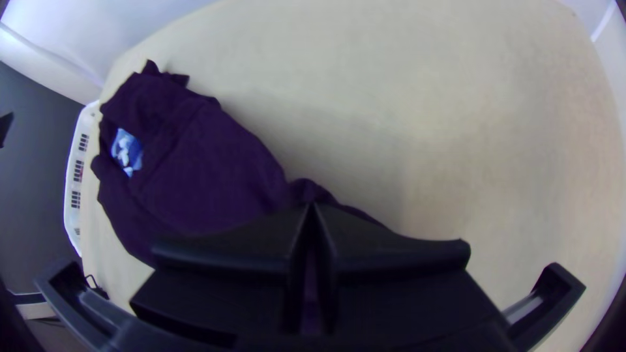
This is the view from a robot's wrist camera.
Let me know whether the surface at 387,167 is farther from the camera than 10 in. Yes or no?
No
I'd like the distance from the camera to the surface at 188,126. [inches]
8.4 in
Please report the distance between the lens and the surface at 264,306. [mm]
36 mm
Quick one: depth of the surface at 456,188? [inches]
5.9 in
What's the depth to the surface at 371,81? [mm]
192 mm
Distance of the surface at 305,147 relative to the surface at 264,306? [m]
0.163 m
